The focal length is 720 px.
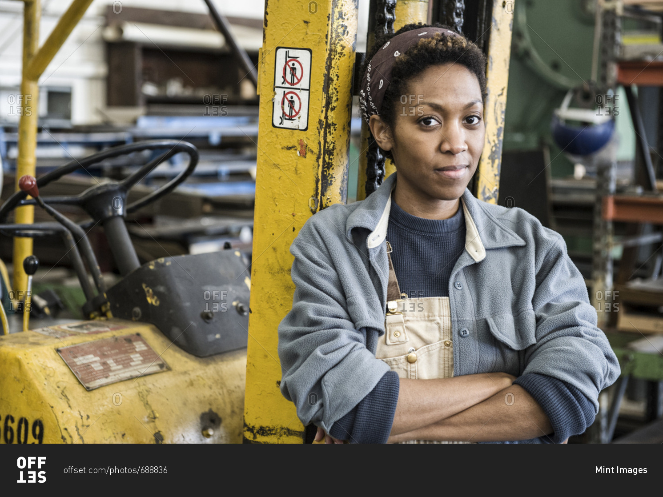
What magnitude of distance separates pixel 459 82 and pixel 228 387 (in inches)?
39.5

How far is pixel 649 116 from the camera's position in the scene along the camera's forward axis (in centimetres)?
548

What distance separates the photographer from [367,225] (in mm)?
1342

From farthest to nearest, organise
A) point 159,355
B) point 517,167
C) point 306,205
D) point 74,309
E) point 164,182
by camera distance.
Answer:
point 164,182, point 517,167, point 74,309, point 159,355, point 306,205

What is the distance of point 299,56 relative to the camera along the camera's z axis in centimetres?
152

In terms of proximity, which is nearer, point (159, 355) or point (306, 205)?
point (306, 205)

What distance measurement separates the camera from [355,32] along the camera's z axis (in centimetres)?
156

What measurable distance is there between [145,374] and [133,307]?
26 cm

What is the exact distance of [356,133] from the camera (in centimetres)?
898

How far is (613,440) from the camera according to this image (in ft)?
12.8

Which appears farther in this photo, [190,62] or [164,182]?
[190,62]

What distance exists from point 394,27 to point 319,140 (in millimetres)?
368

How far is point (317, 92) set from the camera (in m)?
1.53

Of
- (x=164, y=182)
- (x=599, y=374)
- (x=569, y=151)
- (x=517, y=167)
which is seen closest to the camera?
(x=599, y=374)

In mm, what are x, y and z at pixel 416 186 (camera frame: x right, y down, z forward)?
(163, -118, 1385)

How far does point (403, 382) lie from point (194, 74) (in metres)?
9.49

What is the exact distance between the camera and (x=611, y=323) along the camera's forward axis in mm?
3817

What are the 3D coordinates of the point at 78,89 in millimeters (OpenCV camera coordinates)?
(-3077, -1933, 8800)

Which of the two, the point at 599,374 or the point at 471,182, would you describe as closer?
the point at 599,374

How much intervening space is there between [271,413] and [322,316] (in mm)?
489

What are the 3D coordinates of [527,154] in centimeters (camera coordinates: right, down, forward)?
(137, -66, 505)

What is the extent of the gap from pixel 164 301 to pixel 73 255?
371 mm

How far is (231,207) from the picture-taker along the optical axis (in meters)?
5.84
